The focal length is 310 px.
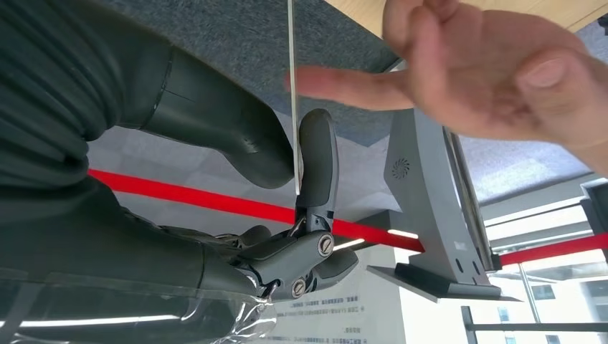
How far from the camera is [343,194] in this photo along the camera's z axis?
2875 mm

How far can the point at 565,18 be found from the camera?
0.408 metres

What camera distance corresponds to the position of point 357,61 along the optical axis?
1433 millimetres
